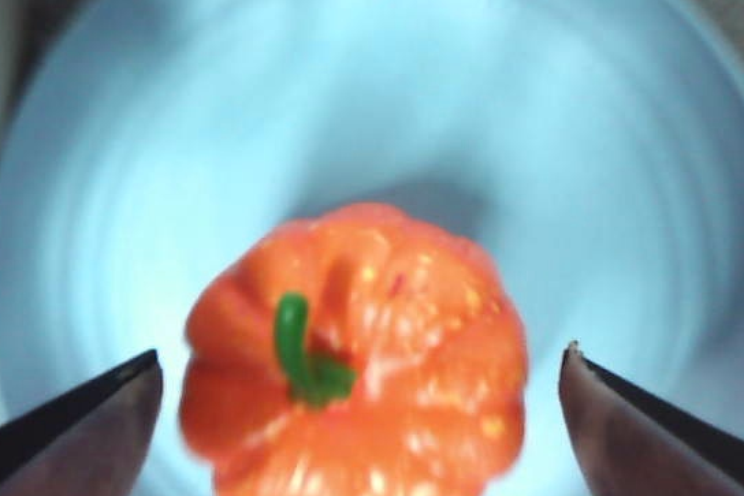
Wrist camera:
fingertip plane to the plate seen at [502, 78]: 5.6 cm.
the plate seen at [502, 78] left-right offset from the gripper axis: Right 3.8 cm.
EE-frame delta to the orange pumpkin seen at [374, 409]: Right 0.2 cm, then down 0.2 cm, then back 1.3 cm.
fingers-to-plate seen at [502, 78] vertical offset, tool frame: Up 5.5 cm.
